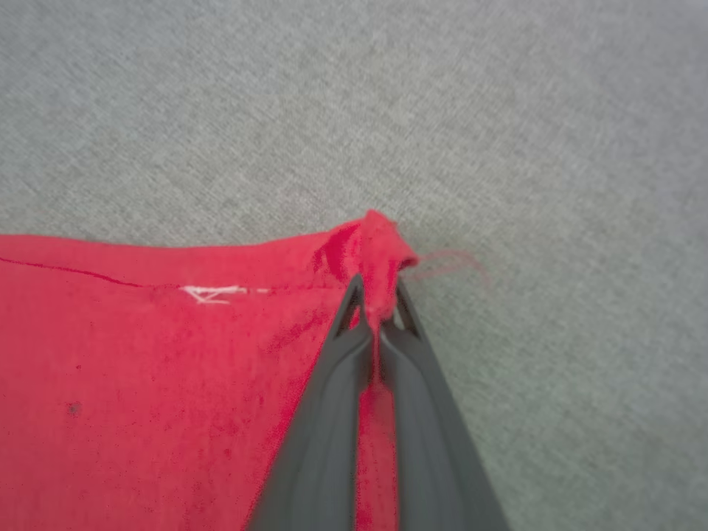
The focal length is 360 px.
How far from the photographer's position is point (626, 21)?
14.4 centimetres

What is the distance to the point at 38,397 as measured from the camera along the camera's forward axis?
11.1 cm

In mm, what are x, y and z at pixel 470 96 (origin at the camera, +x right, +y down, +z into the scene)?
(43, -63, 131)

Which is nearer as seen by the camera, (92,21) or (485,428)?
(485,428)

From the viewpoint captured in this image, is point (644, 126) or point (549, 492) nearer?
point (549, 492)

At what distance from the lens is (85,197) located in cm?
12.5

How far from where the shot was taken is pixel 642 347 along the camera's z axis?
114 mm

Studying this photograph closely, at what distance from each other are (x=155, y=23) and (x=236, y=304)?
11.4cm

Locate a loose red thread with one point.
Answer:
(459,254)

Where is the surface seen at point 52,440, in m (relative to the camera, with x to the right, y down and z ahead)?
(-0.091, 0.053, 0.109)

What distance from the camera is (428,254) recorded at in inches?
4.70

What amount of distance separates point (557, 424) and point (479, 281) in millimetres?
51

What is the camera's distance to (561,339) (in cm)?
11.5

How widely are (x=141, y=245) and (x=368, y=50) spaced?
0.107 meters

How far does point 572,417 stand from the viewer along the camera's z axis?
0.110 m

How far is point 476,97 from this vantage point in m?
0.131

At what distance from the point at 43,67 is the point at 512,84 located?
7.01 inches
